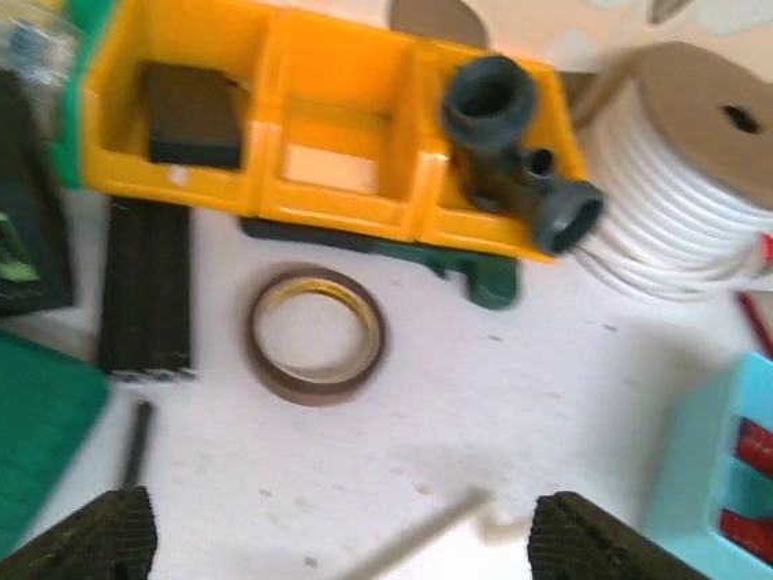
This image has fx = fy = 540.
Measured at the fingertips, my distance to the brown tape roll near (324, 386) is 24.8 cm.
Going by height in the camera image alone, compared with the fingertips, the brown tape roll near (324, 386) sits higher.
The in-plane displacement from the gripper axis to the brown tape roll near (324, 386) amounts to 1.5 cm left and 10.7 cm down.
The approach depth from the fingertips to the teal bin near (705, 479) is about 17.7 cm.
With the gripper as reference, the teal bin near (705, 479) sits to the right.
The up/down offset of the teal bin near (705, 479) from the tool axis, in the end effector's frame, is 14.1 cm down.
